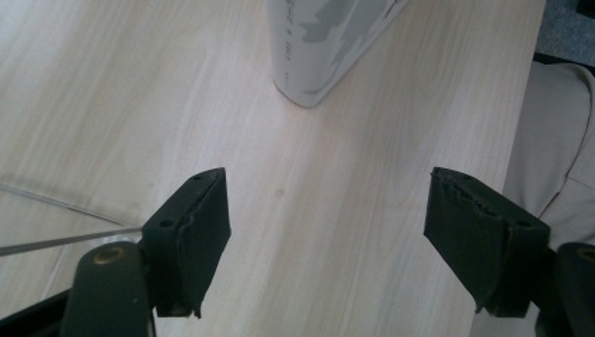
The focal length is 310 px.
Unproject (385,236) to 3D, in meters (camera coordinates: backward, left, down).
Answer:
(-0.206, -0.059, 0.046)

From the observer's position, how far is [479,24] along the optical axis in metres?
0.233

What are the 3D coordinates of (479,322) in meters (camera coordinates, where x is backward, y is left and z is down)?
(-0.267, -0.160, 0.136)

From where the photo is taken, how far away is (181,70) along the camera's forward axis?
0.210 metres

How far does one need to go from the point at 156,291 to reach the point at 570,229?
1.241ft

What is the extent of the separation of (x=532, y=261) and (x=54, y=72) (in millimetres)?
271

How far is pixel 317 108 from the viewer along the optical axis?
0.701ft

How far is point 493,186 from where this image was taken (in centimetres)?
21.6

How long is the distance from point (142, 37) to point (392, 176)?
200mm

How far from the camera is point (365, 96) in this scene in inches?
8.57

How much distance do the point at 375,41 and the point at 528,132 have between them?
0.662 feet

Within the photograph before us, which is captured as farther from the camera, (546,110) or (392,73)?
(546,110)

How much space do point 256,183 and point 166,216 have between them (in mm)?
140

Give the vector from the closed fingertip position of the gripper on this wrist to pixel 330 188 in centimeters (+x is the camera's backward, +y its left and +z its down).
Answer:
(-9.4, -1.2, 0.6)

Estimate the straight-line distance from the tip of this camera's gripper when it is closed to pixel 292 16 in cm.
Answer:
6.9

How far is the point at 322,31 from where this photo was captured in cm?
12.5

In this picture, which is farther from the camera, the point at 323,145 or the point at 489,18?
the point at 489,18

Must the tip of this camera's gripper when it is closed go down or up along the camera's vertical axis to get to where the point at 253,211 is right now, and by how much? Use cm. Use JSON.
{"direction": "down", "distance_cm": 2.1}

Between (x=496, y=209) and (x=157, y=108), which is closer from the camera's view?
(x=496, y=209)

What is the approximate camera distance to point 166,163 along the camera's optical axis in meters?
0.201

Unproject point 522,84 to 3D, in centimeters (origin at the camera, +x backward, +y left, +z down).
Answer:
(-22.8, -16.9, -6.3)

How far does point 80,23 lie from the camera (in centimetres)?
21.0

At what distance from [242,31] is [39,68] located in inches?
5.46

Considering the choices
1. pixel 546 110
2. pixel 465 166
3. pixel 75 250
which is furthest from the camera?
pixel 546 110

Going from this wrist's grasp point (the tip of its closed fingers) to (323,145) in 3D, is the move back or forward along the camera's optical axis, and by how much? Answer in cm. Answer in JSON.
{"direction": "forward", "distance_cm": 9.7}

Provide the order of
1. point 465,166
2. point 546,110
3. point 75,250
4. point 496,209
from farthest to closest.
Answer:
point 546,110 → point 465,166 → point 75,250 → point 496,209

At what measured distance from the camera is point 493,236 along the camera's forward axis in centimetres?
6.9
